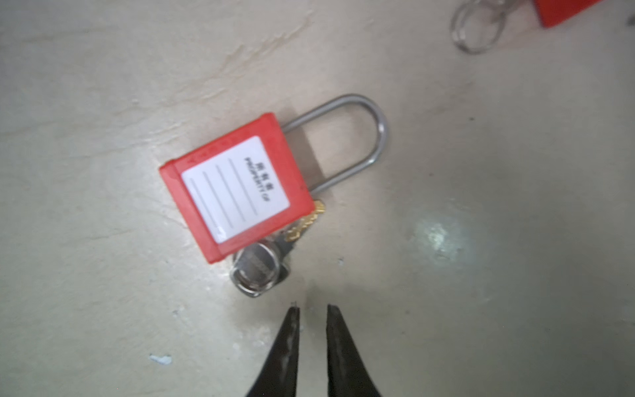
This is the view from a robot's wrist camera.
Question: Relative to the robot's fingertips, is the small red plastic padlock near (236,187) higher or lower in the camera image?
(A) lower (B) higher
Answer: B

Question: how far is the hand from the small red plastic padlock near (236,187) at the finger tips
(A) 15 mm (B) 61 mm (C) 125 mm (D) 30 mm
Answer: B

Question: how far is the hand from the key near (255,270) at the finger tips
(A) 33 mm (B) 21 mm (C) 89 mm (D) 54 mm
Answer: A

